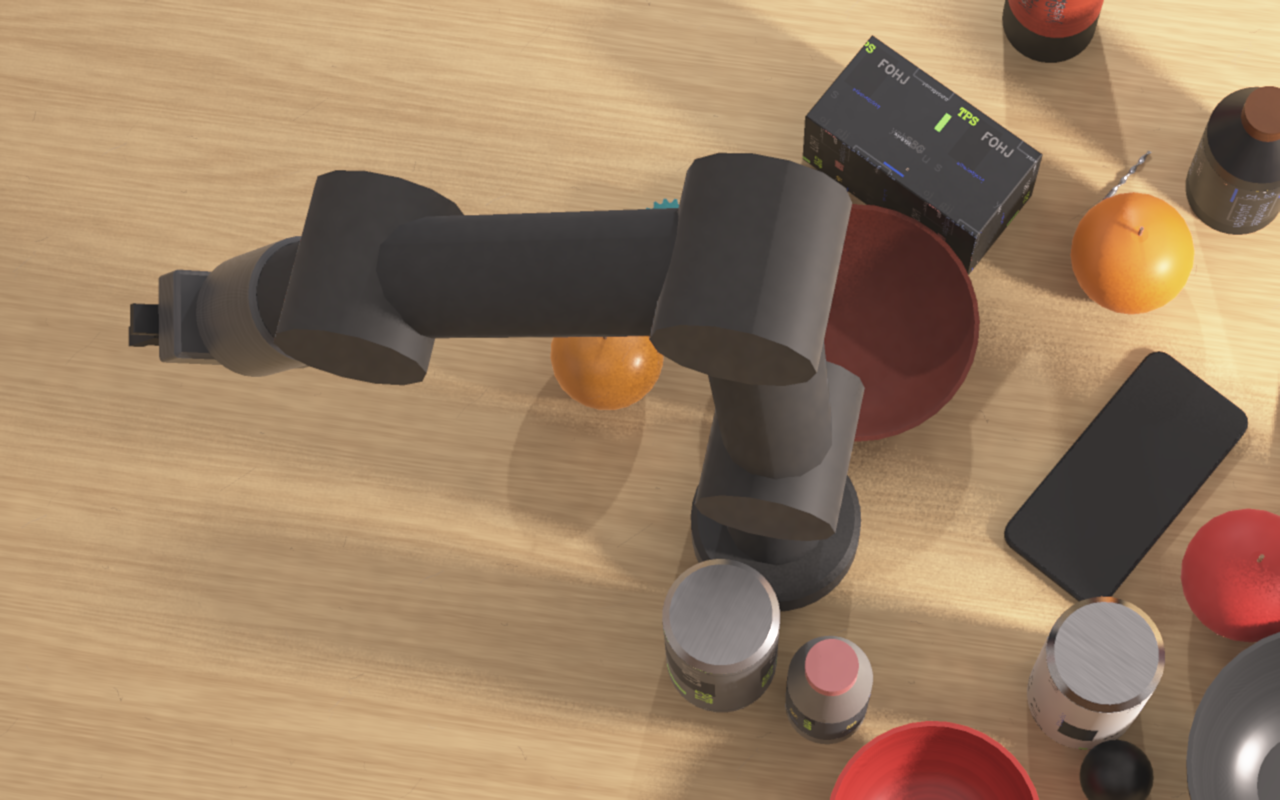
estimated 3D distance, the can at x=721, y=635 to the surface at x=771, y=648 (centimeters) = 3
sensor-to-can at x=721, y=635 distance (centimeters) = 168
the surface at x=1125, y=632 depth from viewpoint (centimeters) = 167
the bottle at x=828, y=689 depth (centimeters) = 168
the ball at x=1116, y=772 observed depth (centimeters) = 173
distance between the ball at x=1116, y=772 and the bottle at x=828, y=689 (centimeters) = 18
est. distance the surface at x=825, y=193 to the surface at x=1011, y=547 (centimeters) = 51
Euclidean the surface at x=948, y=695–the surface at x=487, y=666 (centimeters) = 28
